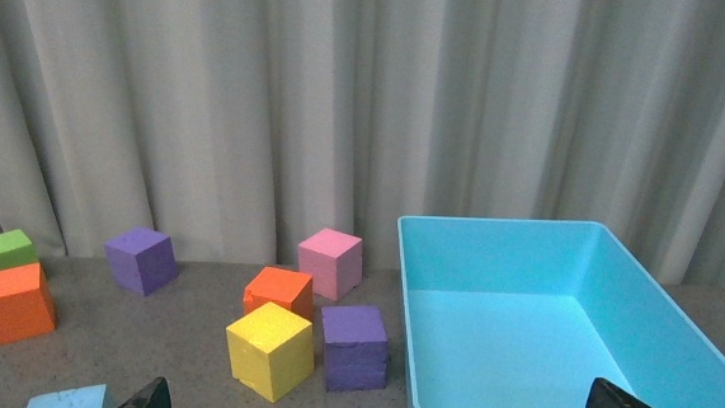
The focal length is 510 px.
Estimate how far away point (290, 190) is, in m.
0.695
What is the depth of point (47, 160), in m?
0.681
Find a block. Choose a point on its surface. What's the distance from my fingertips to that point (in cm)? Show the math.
Where the fingertips would meet: pixel (366, 391), depth ≈ 10.0 cm
Block: pixel (271, 348), depth ≈ 45.4 cm
Forward = object depth - fingertip depth = 45.4 - 10.0 = 35.4 cm
Right of the fingertips ≈ -5.8 cm
Down from the fingertips ≈ 4.1 cm
Straight-line distance = √(forward² + right² + down²) = √(35.4² + (-5.8)² + 4.1²) = 36.1 cm
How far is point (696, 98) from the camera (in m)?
0.606
